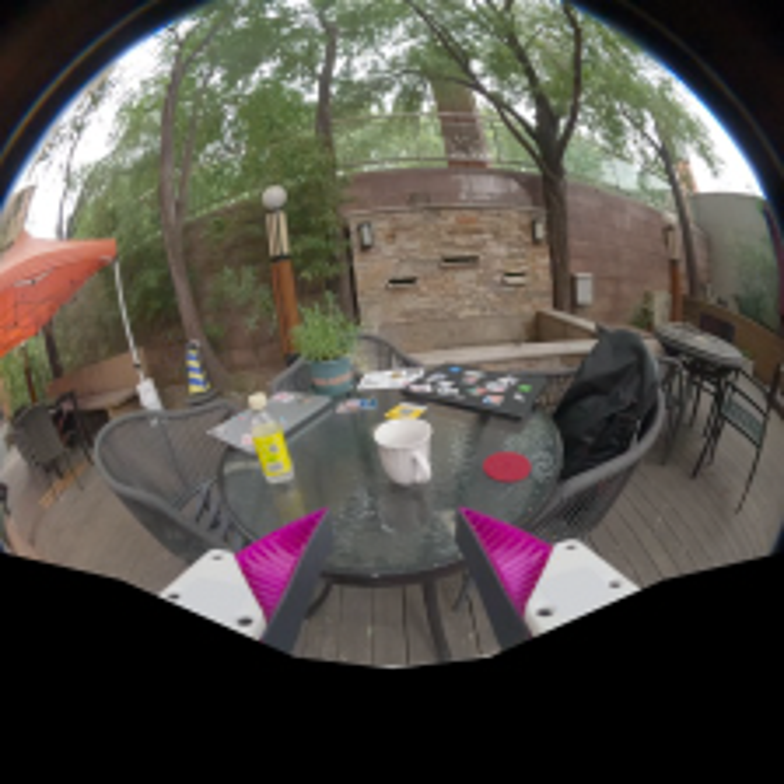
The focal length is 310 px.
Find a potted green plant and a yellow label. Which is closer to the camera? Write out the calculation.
Potted green plant: at (323, 337), depth ≈ 88.2 cm
Yellow label: at (274, 453), depth ≈ 52.0 cm
Comparison: 52.0 < 88.2
Answer: yellow label
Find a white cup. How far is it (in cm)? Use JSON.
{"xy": [411, 460], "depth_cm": 47.8}
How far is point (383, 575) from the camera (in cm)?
35.2
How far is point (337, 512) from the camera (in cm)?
46.7
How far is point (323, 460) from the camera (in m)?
0.61
